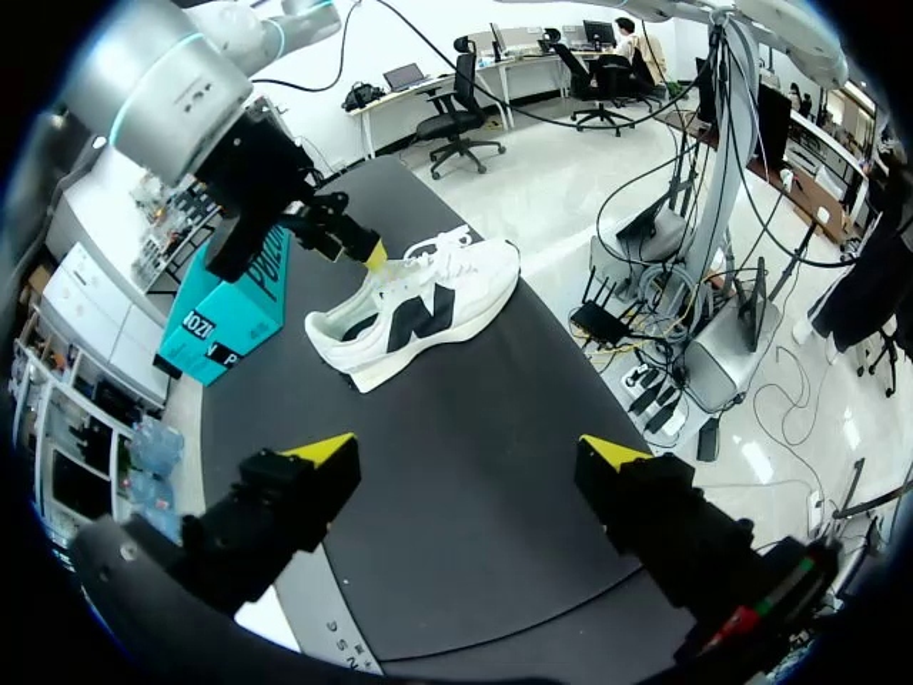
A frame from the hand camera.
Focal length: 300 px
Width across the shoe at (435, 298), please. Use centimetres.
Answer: Approx. 12.1 cm
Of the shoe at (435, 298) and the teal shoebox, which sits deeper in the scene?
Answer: The teal shoebox
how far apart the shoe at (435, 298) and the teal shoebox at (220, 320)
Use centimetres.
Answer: Approx. 42.3 cm
